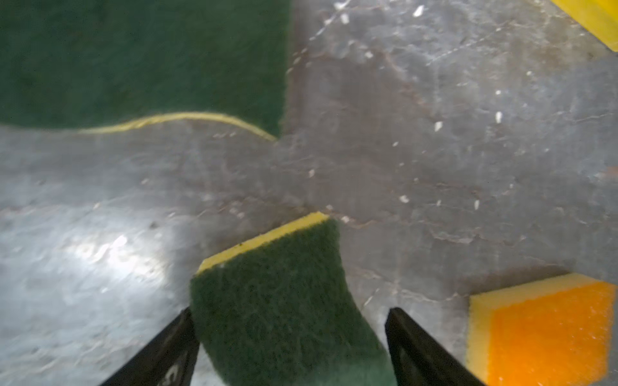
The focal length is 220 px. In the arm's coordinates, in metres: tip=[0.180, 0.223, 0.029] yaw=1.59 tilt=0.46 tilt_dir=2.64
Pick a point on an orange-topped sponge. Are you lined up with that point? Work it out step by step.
Orange-topped sponge: at (548, 327)
Going straight down, the gripper lands at: (288, 290)
Error right in the picture ≈ 0.173 m
Error up in the picture ≈ -0.035 m
Picture right, in the arm's axes = (cos(yaw), sin(yaw)) = (cos(1.59), sin(1.59)) = (-0.019, 1.000)
Picture up, in the arm's axes = (-sin(yaw), cos(yaw)) = (-1.000, -0.019)
Move = error right × picture right + error up × picture up = 0.173 × (-0.019, 1.000) + (-0.035) × (-1.000, -0.019) = (0.032, 0.174) m
New position = tip + move = (0.180, 0.223) + (0.032, 0.174) = (0.212, 0.397) m
Length of the move = √(0.032² + 0.174²) = 0.177 m
Lined up (within 0.02 m)? 0.177 ≥ 0.02, so no
